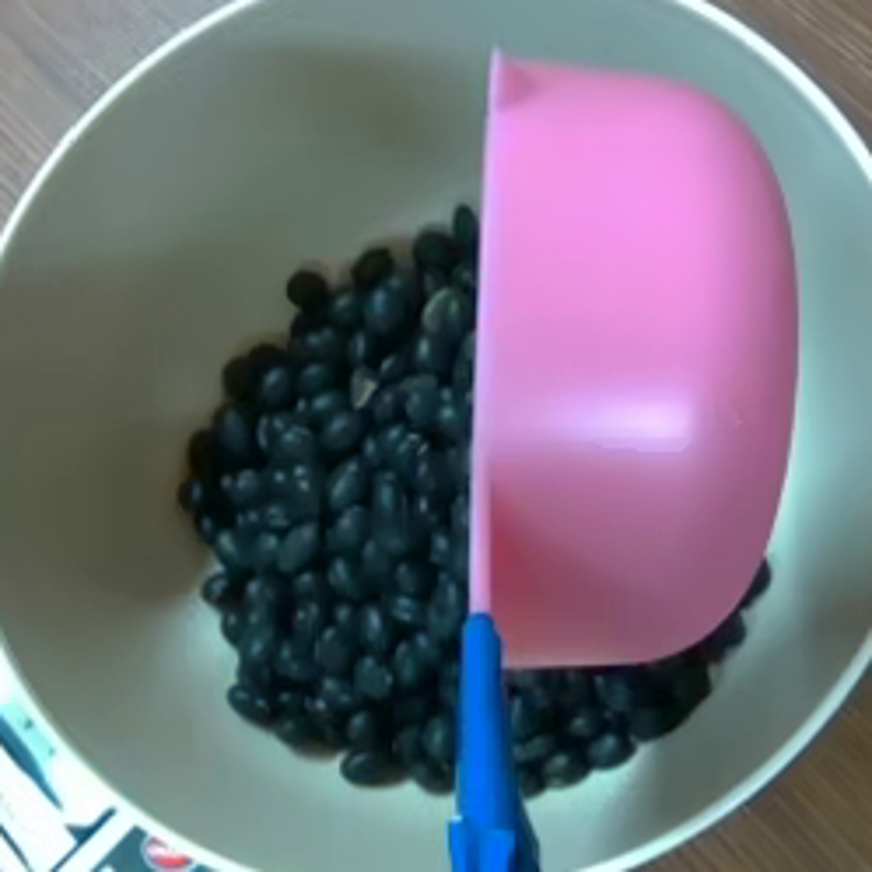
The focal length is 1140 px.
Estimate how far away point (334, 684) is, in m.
0.227
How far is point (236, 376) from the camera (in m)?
0.250
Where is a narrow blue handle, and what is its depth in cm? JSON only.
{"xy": [495, 845], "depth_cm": 8.1}
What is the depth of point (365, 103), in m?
0.229
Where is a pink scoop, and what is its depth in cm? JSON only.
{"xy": [635, 309], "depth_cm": 12.4}
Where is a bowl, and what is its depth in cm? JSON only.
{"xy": [278, 148], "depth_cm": 23.1}
